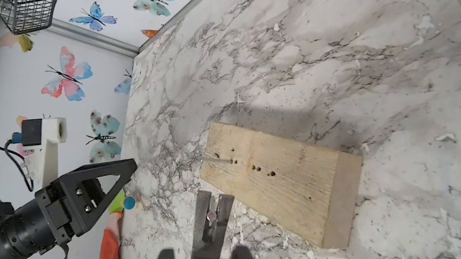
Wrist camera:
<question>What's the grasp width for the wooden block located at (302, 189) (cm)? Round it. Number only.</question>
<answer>8</answer>
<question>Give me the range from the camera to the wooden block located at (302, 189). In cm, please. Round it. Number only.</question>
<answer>27</answer>
